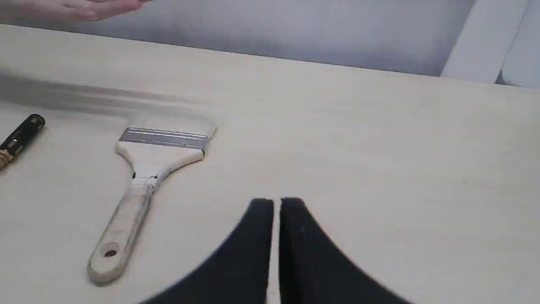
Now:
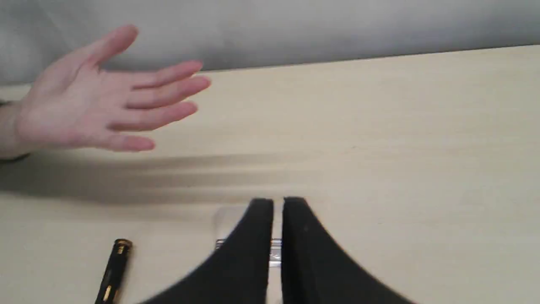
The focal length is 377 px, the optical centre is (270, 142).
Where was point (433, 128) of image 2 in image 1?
[316, 101]
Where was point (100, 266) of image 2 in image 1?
[8, 135]
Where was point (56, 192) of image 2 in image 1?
out of view
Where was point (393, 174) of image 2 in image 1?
[282, 118]
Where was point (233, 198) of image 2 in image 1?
[148, 113]
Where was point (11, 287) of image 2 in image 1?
out of view
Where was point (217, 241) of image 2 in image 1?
[126, 134]
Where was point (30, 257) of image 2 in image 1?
out of view
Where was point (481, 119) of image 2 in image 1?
[350, 102]
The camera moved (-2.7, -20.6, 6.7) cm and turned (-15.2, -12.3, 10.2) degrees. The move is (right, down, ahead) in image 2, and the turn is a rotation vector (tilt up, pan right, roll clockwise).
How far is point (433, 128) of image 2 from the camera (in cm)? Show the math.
Same point in image 1: (316, 101)
Lens distortion: small
Corrected for the turn = (316, 101) rotated by (15.2, 12.3, -10.2) degrees = (390, -27)
Shift in y = -27 - 128 = -155 px
Pixels from centre = -27 - 142 = -169 px
Depth = (focal length × move down - pixels from centre × move ahead) / shift = (377 × (-20.6) - (-169) × 6.7) / (-155) = (-7766.2 - (-1132.3)) / (-155) = -6633.9 / (-155) = 42.8 cm
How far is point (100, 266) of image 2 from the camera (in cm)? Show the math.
Same point in image 1: (8, 135)
Lens distortion: small
Corrected for the turn = (8, 135) rotated by (15.2, 12.3, -10.2) degrees = (103, 75)
Shift in y = 75 - 266 = -191 px
Pixels from centre = 75 - 142 = -67 px
Depth = (focal length × move down - pixels from centre × move ahead) / shift = (377 × (-20.6) - (-67) × 6.7) / (-191) = (-7766.2 - (-448.9)) / (-191) = -7317.3 / (-191) = 38.3 cm
